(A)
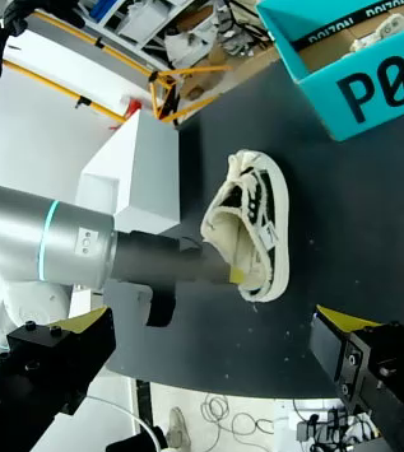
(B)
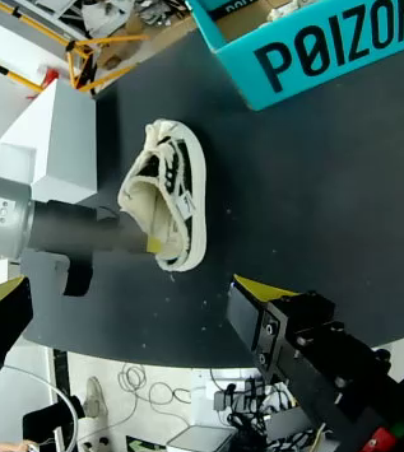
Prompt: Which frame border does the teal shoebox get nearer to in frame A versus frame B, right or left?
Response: right

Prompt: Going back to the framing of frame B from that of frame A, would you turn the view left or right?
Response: right

